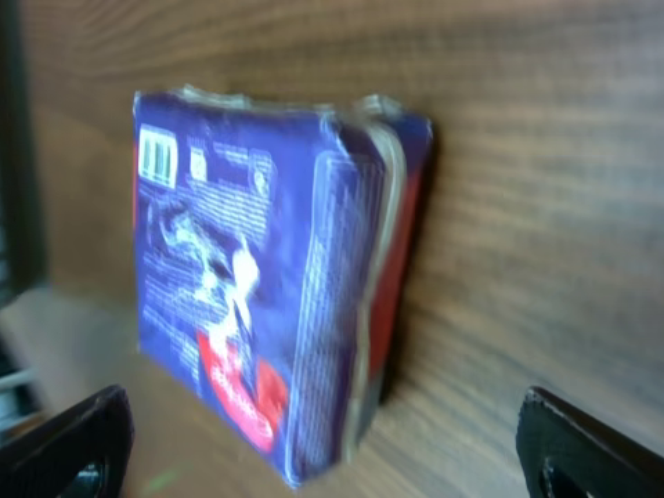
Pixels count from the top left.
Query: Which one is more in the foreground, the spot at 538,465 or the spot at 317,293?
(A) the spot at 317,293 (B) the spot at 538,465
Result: (B) the spot at 538,465
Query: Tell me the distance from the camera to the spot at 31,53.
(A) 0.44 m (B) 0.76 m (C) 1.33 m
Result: (A) 0.44 m
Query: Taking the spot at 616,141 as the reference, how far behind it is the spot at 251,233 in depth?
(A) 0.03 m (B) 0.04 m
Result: (A) 0.03 m
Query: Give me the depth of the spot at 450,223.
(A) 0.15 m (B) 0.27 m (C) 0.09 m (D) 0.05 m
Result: (A) 0.15 m
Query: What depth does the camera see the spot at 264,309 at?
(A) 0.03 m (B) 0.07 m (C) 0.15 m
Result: (C) 0.15 m
